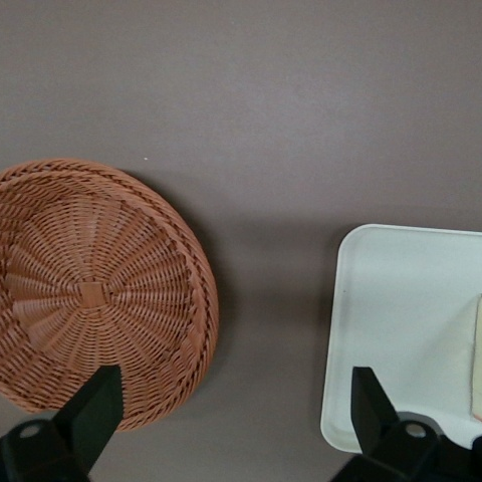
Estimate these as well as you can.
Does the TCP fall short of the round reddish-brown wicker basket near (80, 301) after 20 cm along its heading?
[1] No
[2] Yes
2

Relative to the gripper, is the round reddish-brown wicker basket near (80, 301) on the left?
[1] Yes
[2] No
1

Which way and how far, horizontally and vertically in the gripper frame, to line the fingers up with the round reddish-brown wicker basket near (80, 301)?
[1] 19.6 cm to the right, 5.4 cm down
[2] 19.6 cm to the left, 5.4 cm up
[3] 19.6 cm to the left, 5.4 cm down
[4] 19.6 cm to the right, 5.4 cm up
3

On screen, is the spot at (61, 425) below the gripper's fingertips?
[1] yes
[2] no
1

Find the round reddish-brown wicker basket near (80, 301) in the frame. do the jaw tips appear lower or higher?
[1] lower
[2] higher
1

